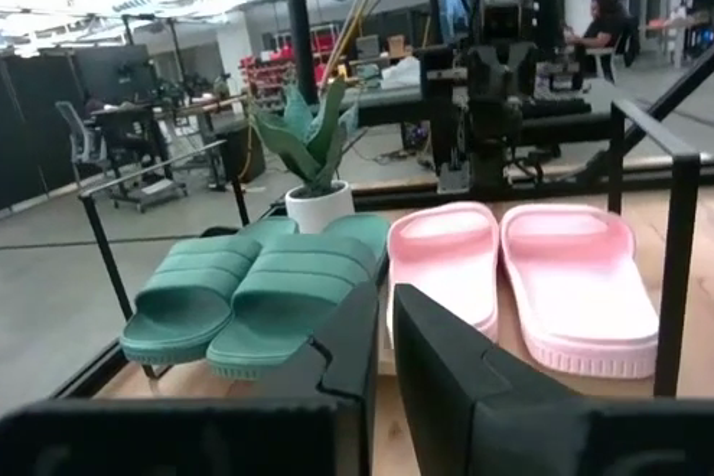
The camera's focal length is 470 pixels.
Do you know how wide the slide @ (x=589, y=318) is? 9.2 cm
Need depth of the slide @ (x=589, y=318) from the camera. 31.3 cm
